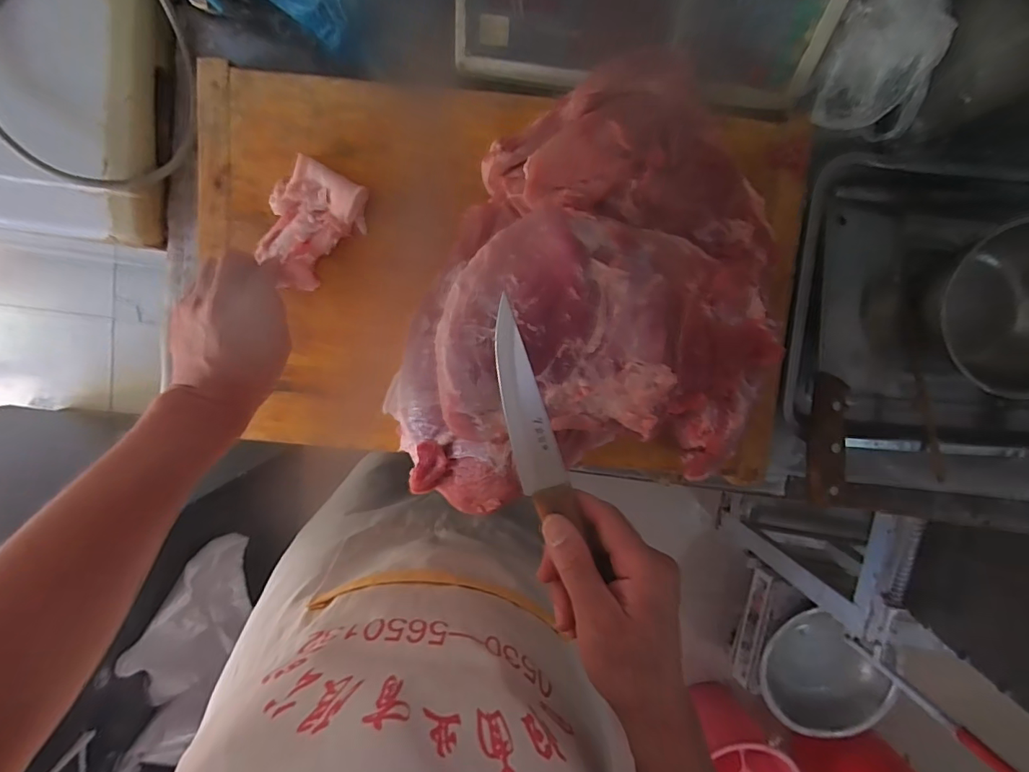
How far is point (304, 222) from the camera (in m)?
0.442
